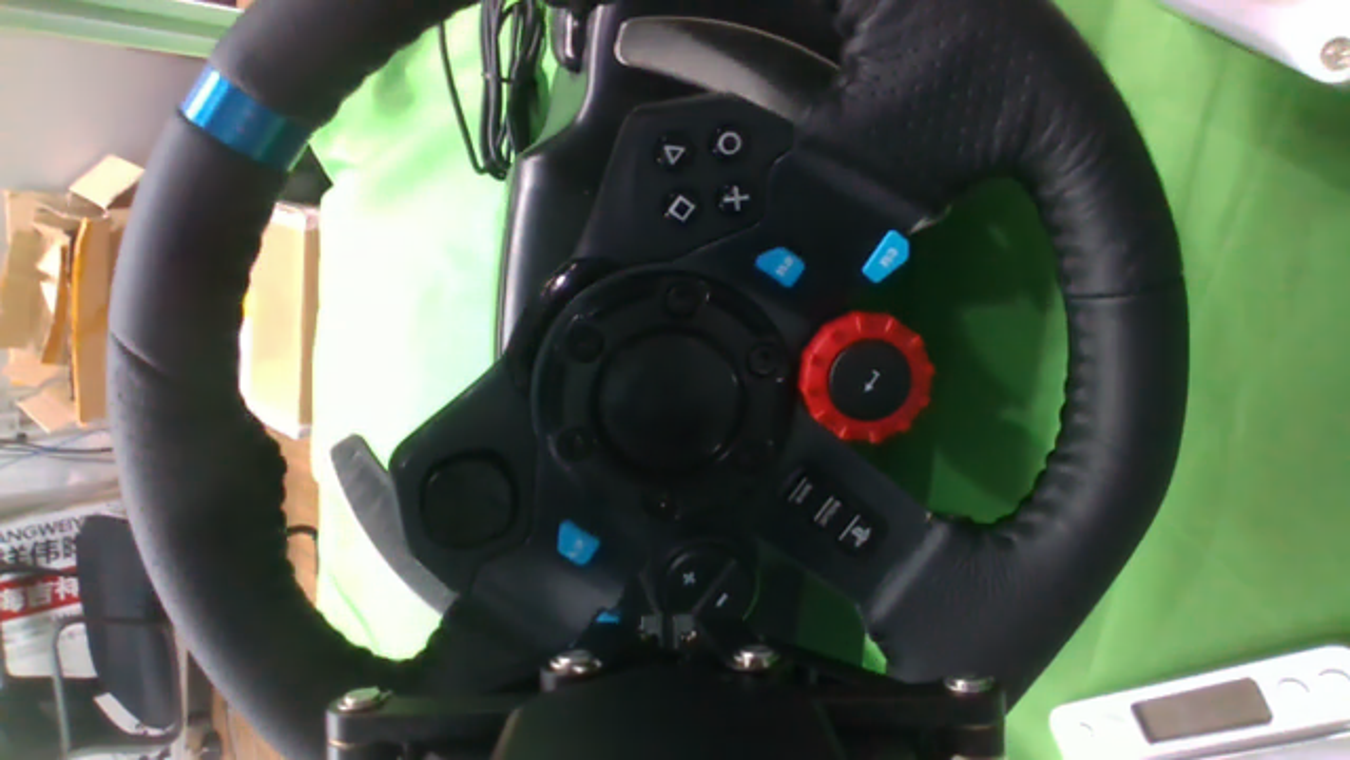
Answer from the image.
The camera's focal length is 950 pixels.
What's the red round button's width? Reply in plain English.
Just about 3.6 centimetres.
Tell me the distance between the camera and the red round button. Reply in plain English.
Its depth is about 25.5 centimetres.
